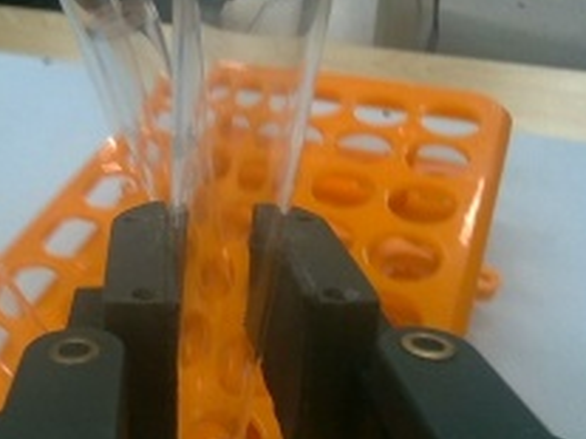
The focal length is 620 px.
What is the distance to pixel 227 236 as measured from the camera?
7.6cm

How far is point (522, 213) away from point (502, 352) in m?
0.071

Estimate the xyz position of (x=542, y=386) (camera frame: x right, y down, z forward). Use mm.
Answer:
(73, 51, 200)

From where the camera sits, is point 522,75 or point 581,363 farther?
point 522,75

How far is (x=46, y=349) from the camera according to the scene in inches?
2.71

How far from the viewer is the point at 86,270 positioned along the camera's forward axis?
0.529 ft

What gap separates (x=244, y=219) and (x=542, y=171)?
0.761 feet

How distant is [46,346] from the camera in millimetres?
69

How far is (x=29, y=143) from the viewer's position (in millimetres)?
294

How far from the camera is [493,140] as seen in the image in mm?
209

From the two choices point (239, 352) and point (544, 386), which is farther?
point (544, 386)

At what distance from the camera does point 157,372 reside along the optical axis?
0.078m

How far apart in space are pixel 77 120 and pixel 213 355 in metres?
0.257

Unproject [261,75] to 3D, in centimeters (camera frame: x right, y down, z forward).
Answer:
(-0.3, -1.4, 6.4)

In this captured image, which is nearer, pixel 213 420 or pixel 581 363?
pixel 213 420

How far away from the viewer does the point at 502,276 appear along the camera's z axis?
23.4cm

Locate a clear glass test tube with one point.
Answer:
(236, 191)

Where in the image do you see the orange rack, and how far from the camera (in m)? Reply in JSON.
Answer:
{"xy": [403, 179], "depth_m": 0.192}
